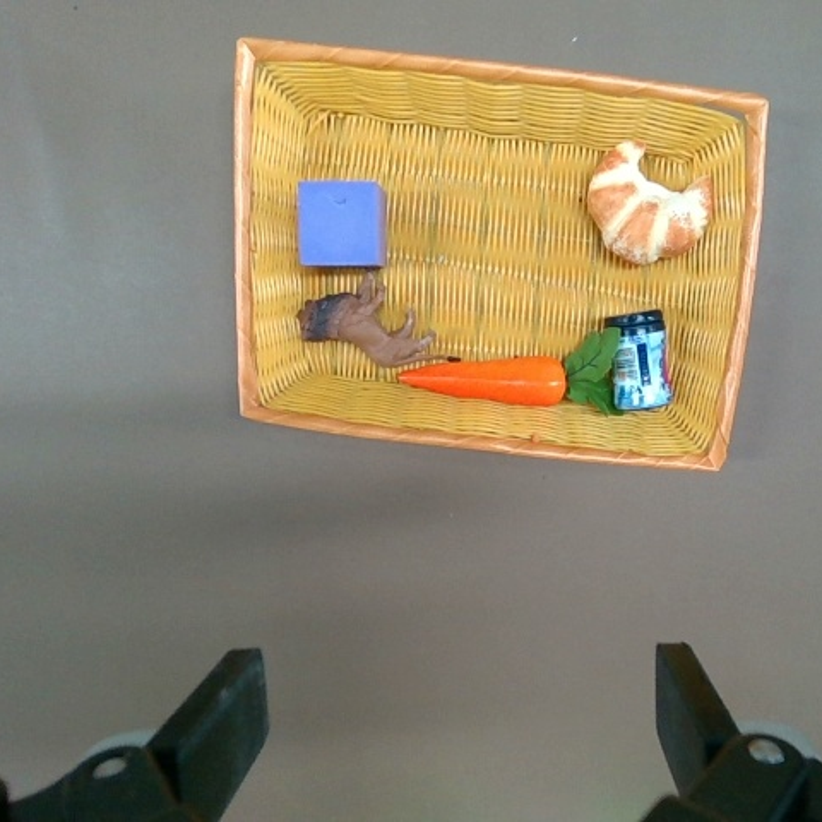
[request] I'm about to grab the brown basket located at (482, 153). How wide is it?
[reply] Around 39.2 centimeters
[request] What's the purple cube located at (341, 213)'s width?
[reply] Around 6.5 centimeters
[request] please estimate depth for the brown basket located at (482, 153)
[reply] Around 55.1 centimeters
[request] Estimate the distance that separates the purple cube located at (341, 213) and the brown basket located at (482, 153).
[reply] Around 13.4 centimeters
